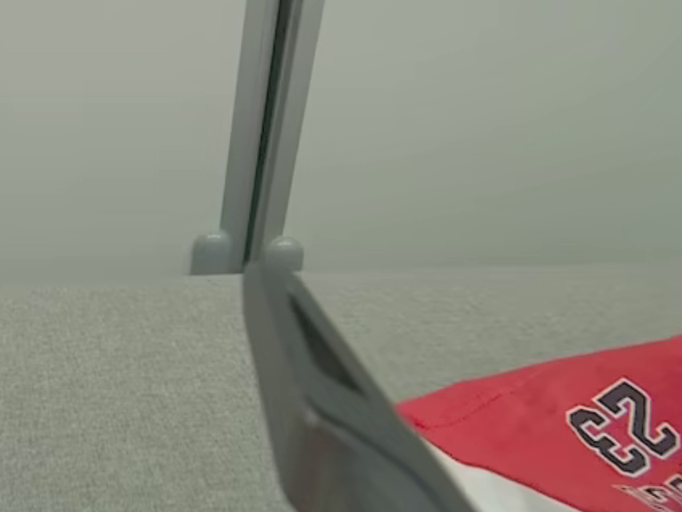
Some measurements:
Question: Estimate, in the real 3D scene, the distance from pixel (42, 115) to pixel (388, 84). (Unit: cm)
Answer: I'd say 31.9 centimeters.

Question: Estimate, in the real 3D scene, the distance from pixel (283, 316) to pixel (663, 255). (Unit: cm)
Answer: I'd say 95.0 centimeters.

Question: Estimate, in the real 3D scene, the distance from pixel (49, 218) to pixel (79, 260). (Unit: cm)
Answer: I'd say 5.3 centimeters.

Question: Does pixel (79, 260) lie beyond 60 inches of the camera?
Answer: No

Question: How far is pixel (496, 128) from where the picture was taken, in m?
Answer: About 0.829 meters.

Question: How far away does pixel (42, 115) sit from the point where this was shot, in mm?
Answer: It's 666 millimeters away.

